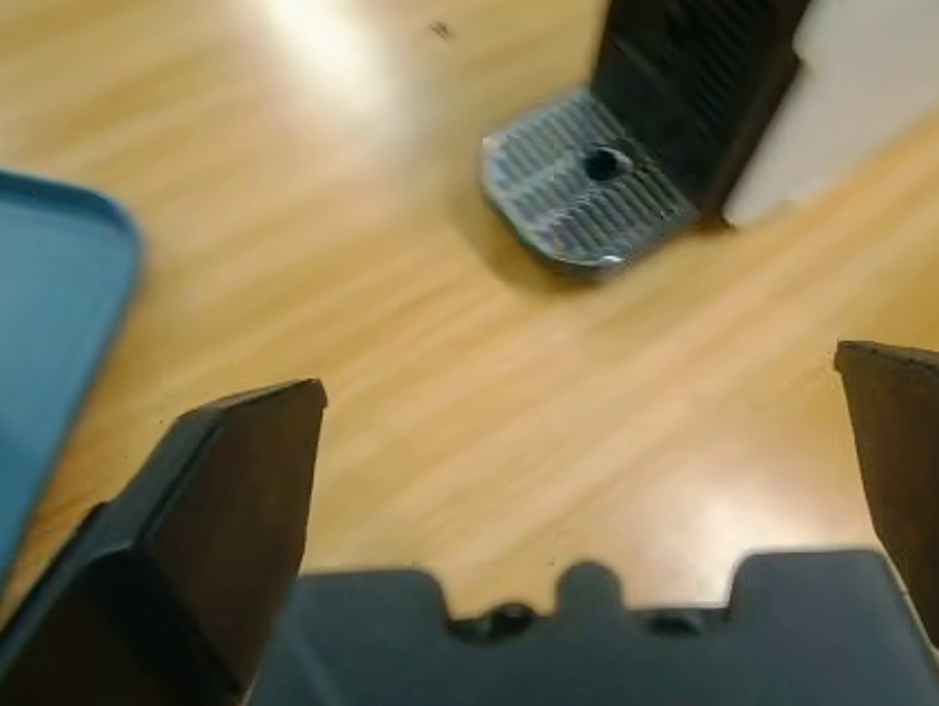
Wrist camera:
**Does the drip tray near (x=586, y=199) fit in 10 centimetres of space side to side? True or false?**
true

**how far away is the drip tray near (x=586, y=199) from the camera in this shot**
28.7 centimetres

